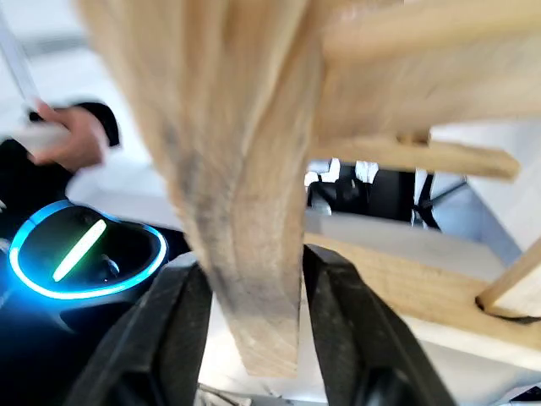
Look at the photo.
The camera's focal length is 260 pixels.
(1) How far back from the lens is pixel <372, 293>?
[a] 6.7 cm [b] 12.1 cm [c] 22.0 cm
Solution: a
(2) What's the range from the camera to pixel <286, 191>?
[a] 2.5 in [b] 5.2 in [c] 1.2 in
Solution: a
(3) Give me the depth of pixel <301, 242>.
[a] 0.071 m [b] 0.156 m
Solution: a
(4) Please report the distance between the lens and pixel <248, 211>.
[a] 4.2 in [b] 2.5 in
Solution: b
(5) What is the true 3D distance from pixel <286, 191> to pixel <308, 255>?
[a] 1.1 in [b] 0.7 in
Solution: a
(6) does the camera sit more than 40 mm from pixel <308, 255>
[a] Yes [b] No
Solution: a
